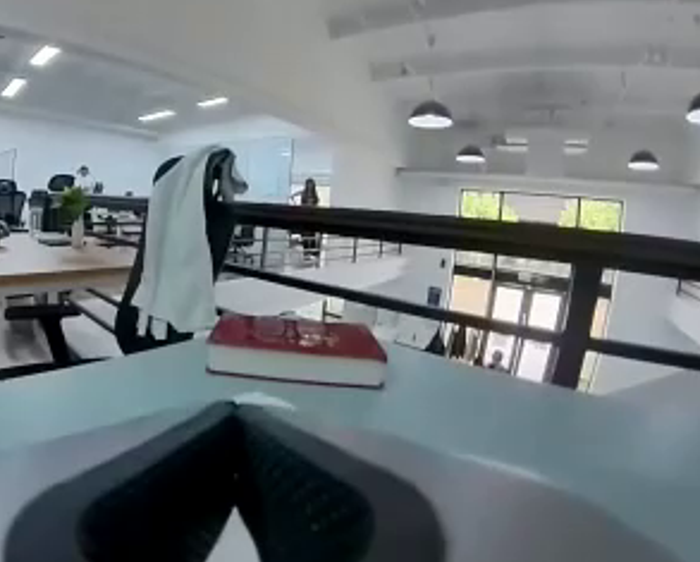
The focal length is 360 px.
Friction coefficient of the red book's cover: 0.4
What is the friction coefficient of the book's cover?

The friction coefficient of the book's cover is 0.4.

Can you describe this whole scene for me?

This is a bright, white-walled office on an upper level, with a black railing overlooking a tall space with glass doors below. A thick red book lies on a pale table in front of the gripper, and a chair with a light cloth draped over it stands behind. Desks and a plant are off to the left, and dome-shaped lamps hang from the ceiling.

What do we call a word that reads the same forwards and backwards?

A word that reads the same in both directions is called a palindrome.

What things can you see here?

Red book, table, chair, draped cloth, black railing, desk, plant, hanging lamps, glass doors, gripper

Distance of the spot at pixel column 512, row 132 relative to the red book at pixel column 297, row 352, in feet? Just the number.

22.3

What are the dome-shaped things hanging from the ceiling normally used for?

They are lamps, used to light up the room.

